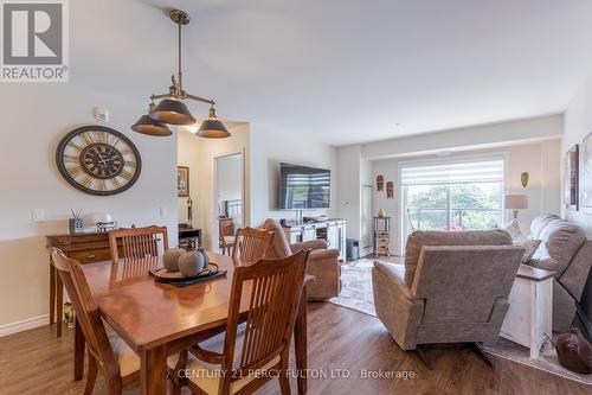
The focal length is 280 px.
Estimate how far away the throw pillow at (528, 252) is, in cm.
253.8
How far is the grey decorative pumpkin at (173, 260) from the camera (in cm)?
186.6
